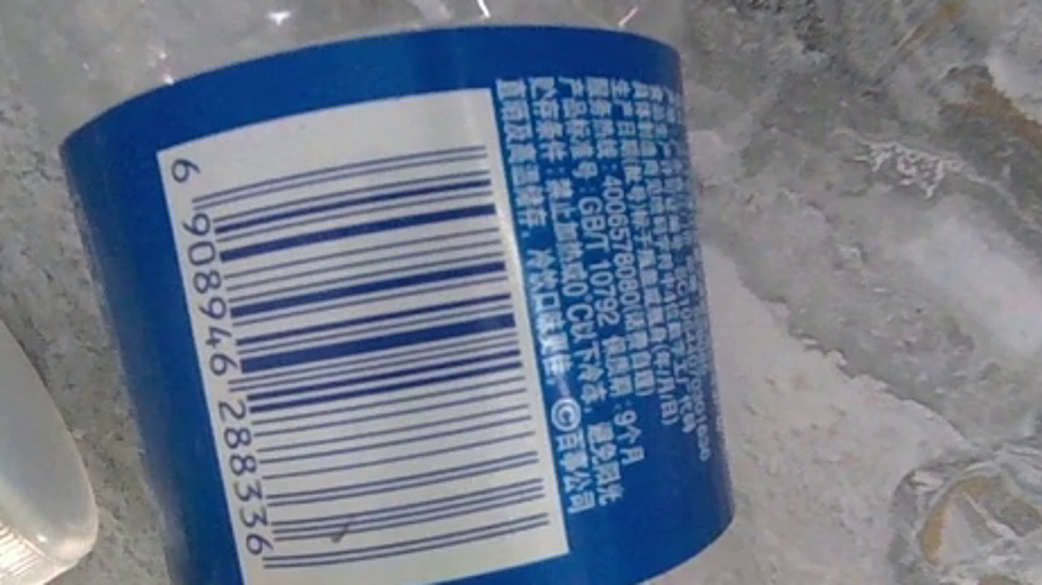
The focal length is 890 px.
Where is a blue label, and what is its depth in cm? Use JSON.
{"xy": [398, 263], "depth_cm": 6.4}
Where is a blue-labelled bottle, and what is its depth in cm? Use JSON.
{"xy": [358, 86], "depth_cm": 6.4}
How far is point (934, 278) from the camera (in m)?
0.13
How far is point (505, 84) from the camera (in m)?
0.07
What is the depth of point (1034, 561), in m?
0.14
